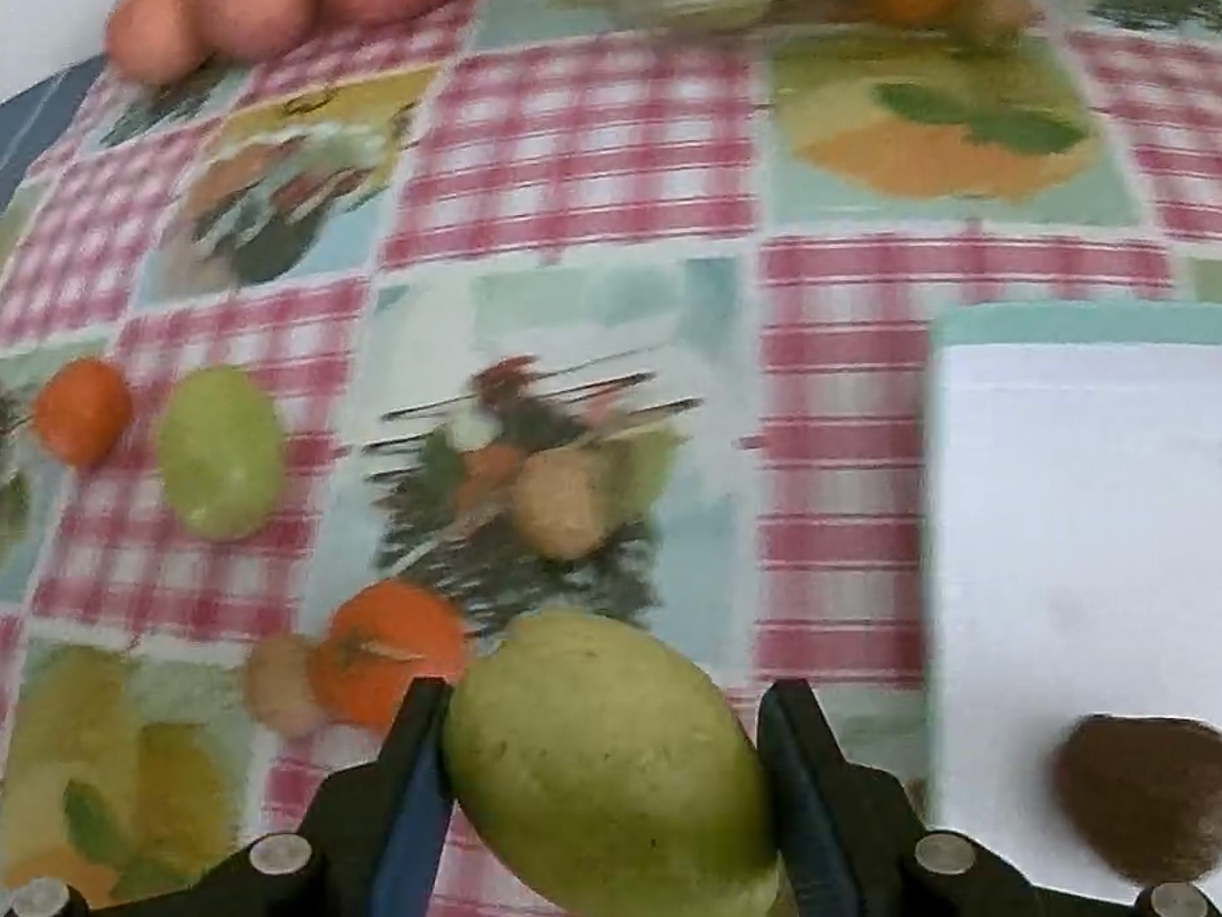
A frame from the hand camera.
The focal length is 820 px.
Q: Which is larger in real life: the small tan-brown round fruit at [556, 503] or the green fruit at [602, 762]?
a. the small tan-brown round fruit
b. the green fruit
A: b
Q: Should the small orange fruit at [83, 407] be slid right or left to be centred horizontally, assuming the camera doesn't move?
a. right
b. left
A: a
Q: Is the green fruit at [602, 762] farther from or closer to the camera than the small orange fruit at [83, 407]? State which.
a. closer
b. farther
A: a
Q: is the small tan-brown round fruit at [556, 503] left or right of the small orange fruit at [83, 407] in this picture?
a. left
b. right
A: b
